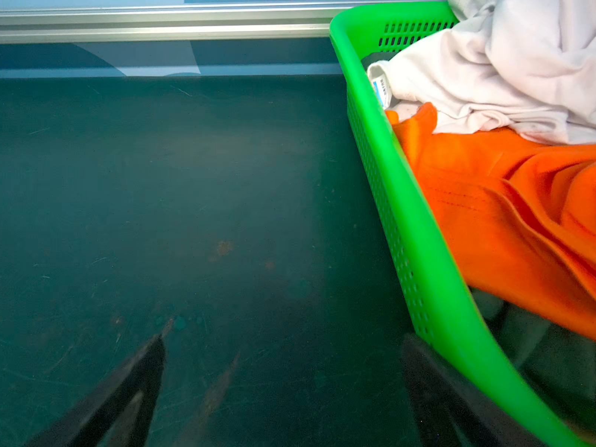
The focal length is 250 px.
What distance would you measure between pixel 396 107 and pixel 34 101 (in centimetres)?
47.4

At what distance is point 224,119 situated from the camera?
0.314 meters

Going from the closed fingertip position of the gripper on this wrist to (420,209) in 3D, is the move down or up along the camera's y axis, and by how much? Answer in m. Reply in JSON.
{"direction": "up", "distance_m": 0.052}

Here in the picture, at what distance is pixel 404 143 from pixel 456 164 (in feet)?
0.156

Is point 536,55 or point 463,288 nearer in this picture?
point 463,288

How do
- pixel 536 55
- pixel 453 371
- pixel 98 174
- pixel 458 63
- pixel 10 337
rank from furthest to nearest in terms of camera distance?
pixel 98 174, pixel 458 63, pixel 536 55, pixel 10 337, pixel 453 371

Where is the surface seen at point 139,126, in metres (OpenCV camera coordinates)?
(-0.202, -0.115, 0.296)

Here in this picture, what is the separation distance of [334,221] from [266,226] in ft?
0.202

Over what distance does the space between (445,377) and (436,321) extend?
0.073 feet

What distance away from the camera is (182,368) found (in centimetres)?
15.7

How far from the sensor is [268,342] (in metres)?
0.170

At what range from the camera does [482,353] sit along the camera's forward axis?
0.088m

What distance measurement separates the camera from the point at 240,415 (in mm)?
147

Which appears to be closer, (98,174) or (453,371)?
(453,371)

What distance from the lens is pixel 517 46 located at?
0.184 meters

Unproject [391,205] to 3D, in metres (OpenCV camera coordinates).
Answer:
(0.046, -0.009, 0.129)

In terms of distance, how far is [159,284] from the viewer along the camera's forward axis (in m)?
0.186

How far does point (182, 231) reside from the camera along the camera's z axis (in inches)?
8.43

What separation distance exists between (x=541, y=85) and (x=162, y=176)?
32.0 cm

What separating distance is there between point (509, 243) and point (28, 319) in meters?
0.319

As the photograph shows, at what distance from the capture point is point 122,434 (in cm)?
7.6

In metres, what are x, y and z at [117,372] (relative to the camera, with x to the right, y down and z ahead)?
(-0.053, 0.041, 0.071)

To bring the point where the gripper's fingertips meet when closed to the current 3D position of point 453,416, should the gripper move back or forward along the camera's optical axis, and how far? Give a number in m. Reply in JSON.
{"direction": "back", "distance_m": 0.020}

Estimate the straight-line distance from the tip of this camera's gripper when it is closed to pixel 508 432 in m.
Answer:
0.065

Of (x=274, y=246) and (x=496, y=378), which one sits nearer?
(x=496, y=378)

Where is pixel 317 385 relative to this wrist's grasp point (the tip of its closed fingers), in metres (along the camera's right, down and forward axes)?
(0.021, 0.046, 0.063)

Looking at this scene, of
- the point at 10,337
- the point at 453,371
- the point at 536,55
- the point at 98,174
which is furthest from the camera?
the point at 98,174
